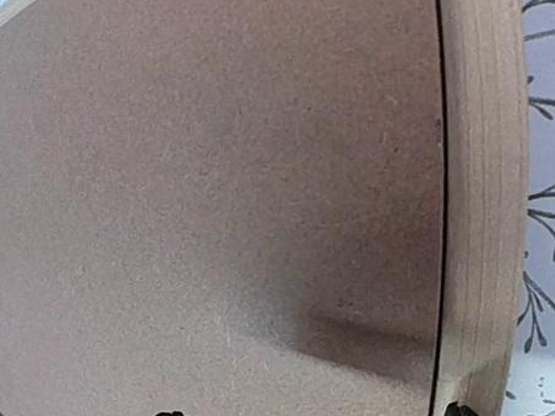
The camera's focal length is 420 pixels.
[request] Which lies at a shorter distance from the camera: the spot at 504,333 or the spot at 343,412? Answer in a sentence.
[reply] In the comparison between the spot at 504,333 and the spot at 343,412, the closer to the camera is the spot at 504,333.
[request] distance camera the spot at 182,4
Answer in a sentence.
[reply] The distance between the lens and the spot at 182,4 is 120 mm.
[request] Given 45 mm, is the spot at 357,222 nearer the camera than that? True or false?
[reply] False
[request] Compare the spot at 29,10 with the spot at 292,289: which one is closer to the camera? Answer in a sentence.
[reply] The spot at 29,10 and the spot at 292,289 differ in depth, and the closer of them is the spot at 292,289.
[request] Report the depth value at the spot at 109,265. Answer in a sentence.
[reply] The spot at 109,265 appears at a camera distance of 157 mm.
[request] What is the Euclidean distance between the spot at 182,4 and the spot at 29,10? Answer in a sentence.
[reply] The segment joining the spot at 182,4 and the spot at 29,10 has a length of 119 mm.
